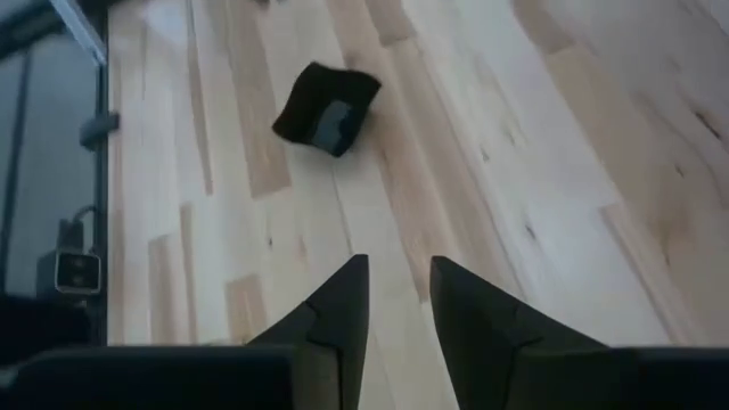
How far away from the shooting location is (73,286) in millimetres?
378

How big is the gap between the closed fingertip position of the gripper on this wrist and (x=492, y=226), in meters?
0.227

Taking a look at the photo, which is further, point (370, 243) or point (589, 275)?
point (370, 243)

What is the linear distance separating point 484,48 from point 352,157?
17.7 cm

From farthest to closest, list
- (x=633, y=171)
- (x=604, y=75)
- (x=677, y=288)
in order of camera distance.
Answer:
(x=604, y=75) > (x=633, y=171) > (x=677, y=288)

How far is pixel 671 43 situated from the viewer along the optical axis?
1.072 feet

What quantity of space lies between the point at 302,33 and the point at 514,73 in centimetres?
26.2

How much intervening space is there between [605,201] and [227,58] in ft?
1.519

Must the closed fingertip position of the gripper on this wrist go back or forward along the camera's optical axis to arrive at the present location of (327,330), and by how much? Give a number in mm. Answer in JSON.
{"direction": "back", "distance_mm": 47}

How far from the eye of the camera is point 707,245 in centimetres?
26.7

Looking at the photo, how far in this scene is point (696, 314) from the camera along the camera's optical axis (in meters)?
0.254

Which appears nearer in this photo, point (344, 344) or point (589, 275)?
point (344, 344)

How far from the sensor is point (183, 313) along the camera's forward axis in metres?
0.368

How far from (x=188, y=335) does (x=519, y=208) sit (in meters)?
0.330

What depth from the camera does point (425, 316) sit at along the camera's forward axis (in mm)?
304

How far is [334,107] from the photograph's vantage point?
36.8 centimetres

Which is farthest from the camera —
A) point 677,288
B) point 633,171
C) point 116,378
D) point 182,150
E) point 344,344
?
point 182,150

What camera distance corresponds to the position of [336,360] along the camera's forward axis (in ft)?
0.186

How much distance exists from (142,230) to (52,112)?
0.974 feet

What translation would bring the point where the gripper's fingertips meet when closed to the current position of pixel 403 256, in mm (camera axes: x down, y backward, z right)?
(25, -217, 22)

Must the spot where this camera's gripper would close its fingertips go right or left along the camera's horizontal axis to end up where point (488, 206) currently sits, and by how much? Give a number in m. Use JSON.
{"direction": "right", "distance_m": 0.095}

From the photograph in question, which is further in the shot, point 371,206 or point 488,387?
point 371,206

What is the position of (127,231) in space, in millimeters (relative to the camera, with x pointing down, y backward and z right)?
(29, -428, -279)

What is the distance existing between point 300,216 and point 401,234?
105 millimetres

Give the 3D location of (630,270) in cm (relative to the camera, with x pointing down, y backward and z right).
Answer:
(4.7, -27.4, 19.7)

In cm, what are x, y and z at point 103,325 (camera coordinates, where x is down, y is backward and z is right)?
(12.6, -39.1, -28.1)

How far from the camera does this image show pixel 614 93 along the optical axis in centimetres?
32.5
